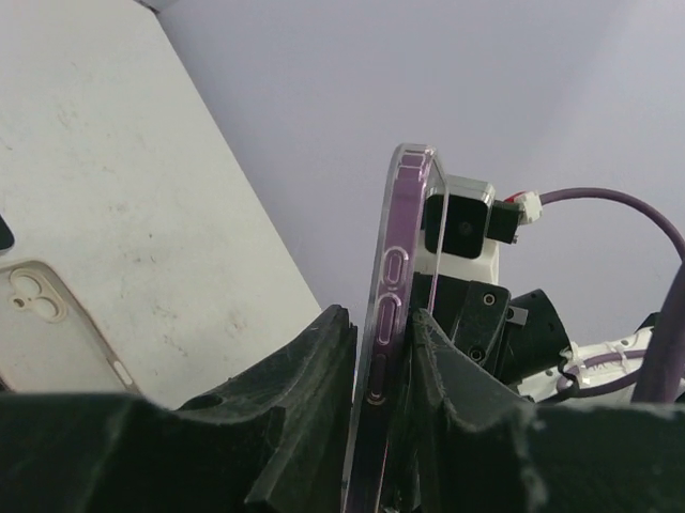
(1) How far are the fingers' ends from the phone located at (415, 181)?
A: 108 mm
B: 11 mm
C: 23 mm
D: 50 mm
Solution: D
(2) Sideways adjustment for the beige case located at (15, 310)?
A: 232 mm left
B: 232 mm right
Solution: A
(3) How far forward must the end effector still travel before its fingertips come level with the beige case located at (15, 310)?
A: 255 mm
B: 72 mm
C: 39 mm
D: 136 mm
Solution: B
